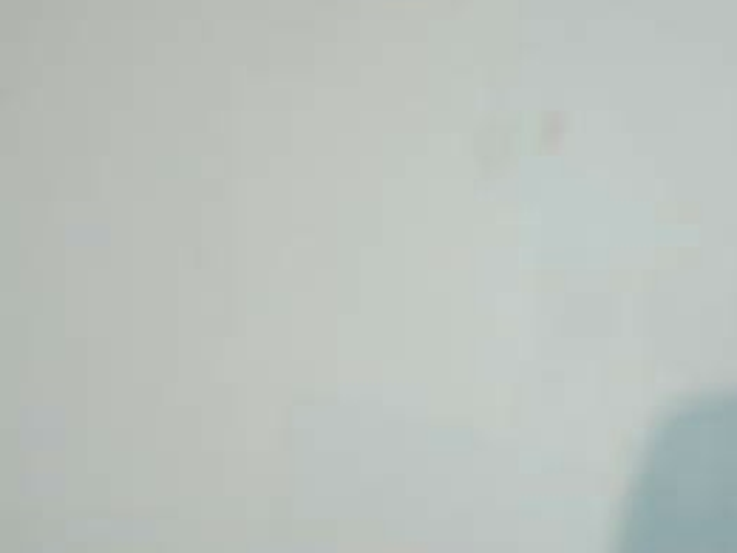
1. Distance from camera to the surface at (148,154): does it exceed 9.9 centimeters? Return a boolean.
True
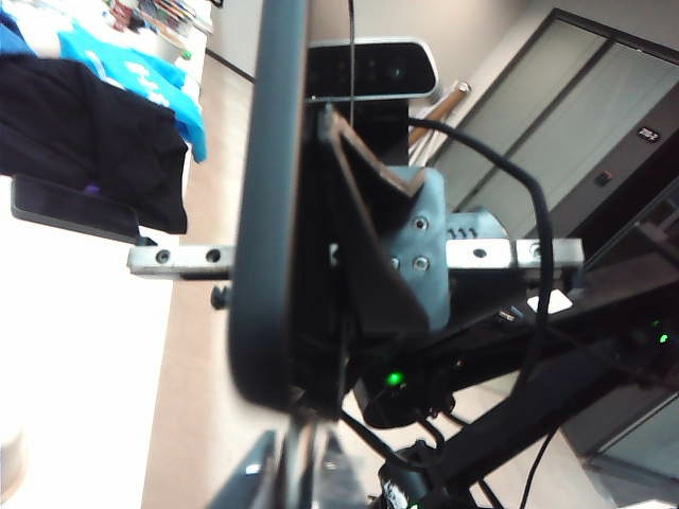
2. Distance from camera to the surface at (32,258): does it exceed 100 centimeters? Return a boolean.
False
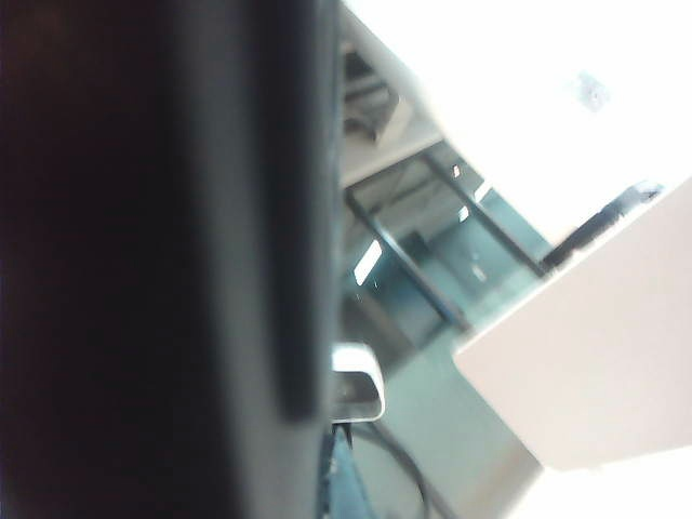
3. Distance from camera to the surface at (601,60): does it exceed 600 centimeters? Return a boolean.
False
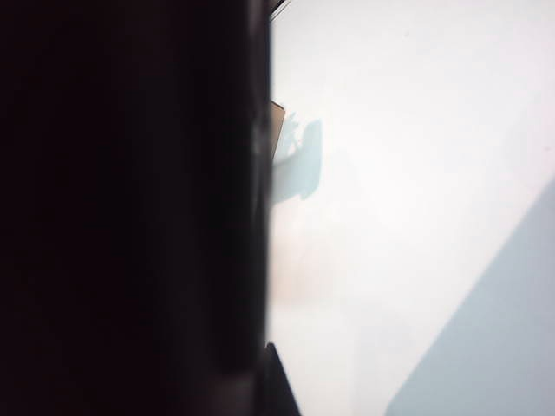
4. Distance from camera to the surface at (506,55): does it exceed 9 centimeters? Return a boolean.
True
